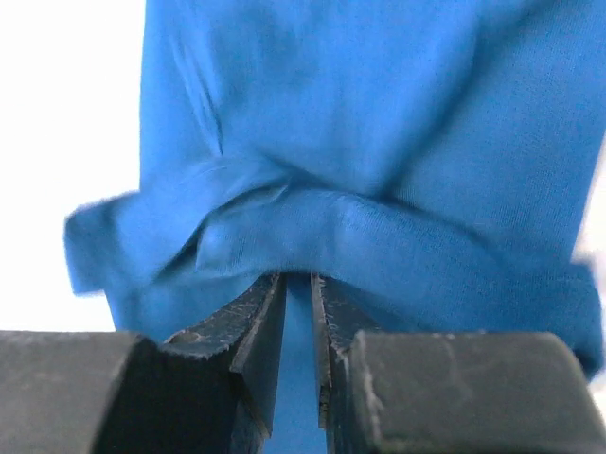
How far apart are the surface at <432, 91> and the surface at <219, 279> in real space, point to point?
roughly 12.0 cm

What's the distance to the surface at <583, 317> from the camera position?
roughly 12.5 cm

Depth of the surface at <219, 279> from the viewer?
roughly 17.3 cm

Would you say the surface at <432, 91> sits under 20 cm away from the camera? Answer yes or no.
yes

